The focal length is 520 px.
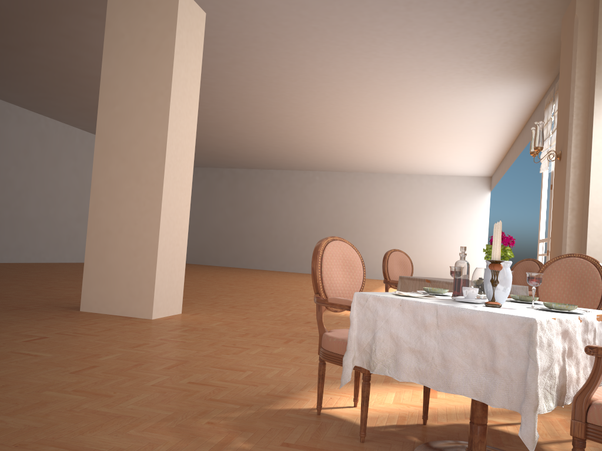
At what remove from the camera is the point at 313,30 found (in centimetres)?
747

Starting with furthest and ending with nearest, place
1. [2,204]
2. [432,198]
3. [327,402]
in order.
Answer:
1. [432,198]
2. [2,204]
3. [327,402]

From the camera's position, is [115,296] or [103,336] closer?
[103,336]

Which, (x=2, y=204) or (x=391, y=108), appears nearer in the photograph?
(x=391, y=108)

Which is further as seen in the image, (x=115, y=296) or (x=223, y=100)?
(x=223, y=100)

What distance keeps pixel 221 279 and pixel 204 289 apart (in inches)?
120

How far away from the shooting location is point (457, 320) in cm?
183

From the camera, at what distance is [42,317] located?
16.8 feet

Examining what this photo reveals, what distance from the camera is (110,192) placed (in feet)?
18.8

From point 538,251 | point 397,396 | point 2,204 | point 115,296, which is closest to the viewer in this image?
point 397,396

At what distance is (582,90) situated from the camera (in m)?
4.80

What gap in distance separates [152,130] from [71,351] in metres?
2.74

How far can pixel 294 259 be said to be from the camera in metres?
20.3

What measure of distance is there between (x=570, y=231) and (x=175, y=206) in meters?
4.03

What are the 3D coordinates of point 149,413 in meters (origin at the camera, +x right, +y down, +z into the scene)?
(-0.73, 0.88, 2.52)

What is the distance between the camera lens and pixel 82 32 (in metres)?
8.13

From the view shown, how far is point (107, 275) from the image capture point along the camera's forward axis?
568 centimetres

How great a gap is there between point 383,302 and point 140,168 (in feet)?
13.9

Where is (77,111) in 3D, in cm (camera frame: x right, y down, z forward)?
(-574, -309, 1341)

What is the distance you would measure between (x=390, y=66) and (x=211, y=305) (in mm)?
4858

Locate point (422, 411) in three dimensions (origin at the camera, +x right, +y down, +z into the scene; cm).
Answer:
(67, 99, 287)

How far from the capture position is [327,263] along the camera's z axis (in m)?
2.75

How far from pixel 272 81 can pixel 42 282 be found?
5.41 m
